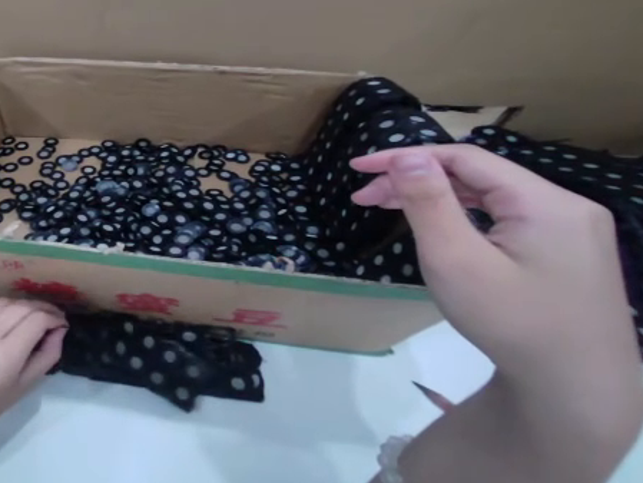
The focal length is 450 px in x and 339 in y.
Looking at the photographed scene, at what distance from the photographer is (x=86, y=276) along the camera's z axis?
302 mm

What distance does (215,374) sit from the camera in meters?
0.40

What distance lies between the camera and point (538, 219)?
0.21 m

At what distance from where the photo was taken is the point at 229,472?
380 mm

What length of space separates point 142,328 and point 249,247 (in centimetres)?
14.8

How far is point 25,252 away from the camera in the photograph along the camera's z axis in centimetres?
25.6

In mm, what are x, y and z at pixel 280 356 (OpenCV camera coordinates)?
(-35, 123, 442)

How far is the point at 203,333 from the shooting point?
1.331 feet

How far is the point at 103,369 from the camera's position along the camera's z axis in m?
0.36

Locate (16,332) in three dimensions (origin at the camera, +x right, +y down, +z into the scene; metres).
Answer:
(-0.178, 0.087, 0.267)

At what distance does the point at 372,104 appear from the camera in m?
0.45

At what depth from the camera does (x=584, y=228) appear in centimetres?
21.1

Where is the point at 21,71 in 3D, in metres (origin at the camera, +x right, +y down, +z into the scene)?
(-0.281, -0.225, 0.380)

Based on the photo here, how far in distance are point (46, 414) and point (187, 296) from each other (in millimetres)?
165
